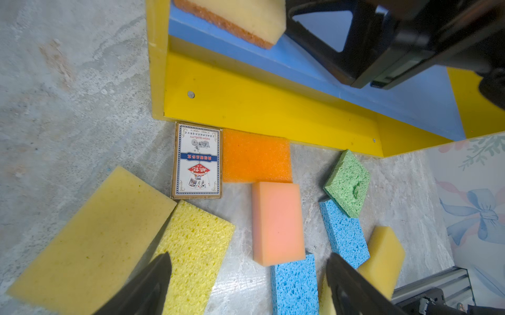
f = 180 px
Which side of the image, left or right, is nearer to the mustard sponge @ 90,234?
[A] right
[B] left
B
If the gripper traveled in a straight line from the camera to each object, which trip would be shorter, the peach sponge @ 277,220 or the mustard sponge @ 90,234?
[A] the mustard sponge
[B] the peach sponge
A
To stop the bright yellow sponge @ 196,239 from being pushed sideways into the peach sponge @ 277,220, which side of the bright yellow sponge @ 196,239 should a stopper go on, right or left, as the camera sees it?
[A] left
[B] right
B
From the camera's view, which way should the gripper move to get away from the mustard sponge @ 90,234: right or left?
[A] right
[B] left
A
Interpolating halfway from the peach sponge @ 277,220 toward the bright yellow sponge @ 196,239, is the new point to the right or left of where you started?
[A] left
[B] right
A
